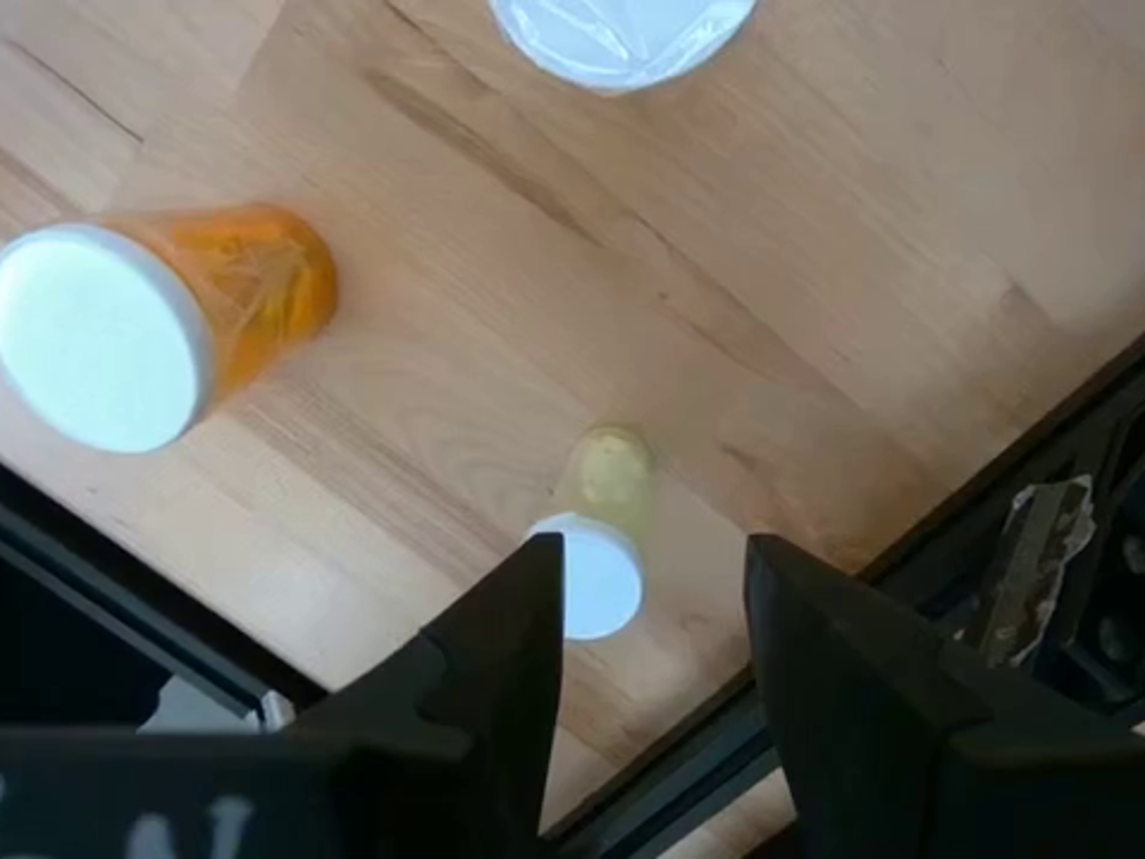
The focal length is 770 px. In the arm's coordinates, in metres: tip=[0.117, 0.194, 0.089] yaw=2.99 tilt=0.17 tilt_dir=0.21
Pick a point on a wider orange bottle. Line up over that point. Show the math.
Wider orange bottle: pixel (144, 323)
Going straight down, the gripper lands at: (693, 350)
Offset right in the image ≈ -0.098 m
Offset up in the image ≈ 0.023 m
Image right, in the arm's axes = (cos(yaw), sin(yaw)) = (cos(2.99), sin(2.99)) = (-0.989, 0.151)
Image up, in the arm's axes = (-sin(yaw), cos(yaw)) = (-0.151, -0.989)
Move = offset right × image right + offset up × image up = -0.098 × (-0.989, 0.151) + 0.023 × (-0.151, -0.989) = (0.093, -0.038) m
New position = tip + move = (0.117, 0.194) + (0.093, -0.038) = (0.210, 0.156) m
Length of the move = √(0.093² + (-0.038)²) = 0.100 m
Lined up to begin with (within 0.02 m)? 0.100 ≥ 0.02, so no
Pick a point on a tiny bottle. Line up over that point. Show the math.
Tiny bottle: pixel (592, 554)
Going straight down, the gripper lands at: (693, 350)
Offset right in the image ≈ -0.017 m
Offset up in the image ≈ -0.023 m
Image right, in the arm's axes = (cos(yaw), sin(yaw)) = (cos(2.99), sin(2.99)) = (-0.989, 0.151)
Image up, in the arm's axes = (-sin(yaw), cos(yaw)) = (-0.151, -0.989)
Move = offset right × image right + offset up × image up = -0.017 × (-0.989, 0.151) + (-0.023) × (-0.151, -0.989) = (0.020, 0.020) m
New position = tip + move = (0.117, 0.194) + (0.020, 0.020) = (0.137, 0.214) m
Length of the move = √(0.020² + 0.020²) = 0.028 m
Lined up to begin with (within 0.02 m)? 0.028 ≥ 0.02, so no
